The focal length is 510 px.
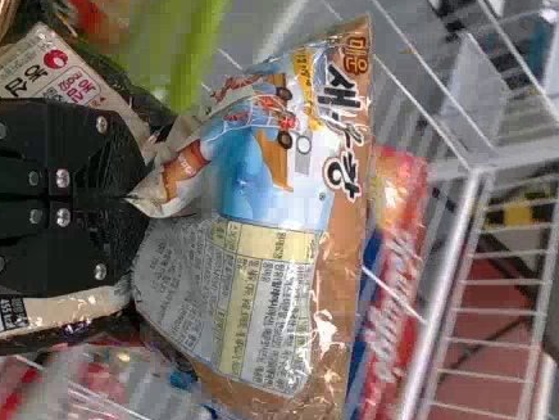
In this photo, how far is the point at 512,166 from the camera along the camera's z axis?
18.74 inches

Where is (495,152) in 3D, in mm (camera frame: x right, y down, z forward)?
(215, -58, 486)

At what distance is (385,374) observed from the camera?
41.0 cm

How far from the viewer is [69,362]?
26.1cm

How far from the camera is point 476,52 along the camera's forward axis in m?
2.161

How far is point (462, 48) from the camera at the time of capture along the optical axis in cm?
211.0

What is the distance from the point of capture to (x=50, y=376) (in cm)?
25.6

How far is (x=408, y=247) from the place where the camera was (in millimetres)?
442

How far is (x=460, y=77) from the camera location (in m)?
2.071

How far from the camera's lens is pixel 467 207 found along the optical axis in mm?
482
